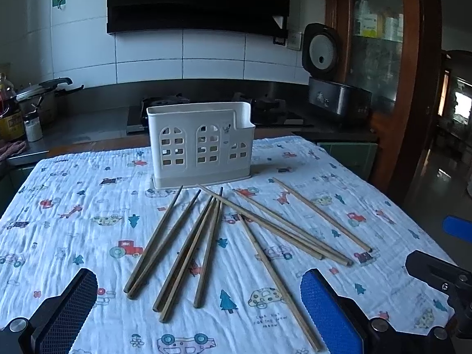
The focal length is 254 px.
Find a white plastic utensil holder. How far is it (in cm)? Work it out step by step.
Pixel: (201, 144)
Edge pixels: (150, 149), (253, 139)
Apparent size = √((253 - 150)² + (149 - 139)²) = 103 px
Real size ≈ 19.1 cm
Depth = focal length · real size / apparent size = 254 · 19.1 / 103 = 47.1 cm
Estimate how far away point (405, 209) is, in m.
1.118
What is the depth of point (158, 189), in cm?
46.4
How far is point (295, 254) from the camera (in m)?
0.322
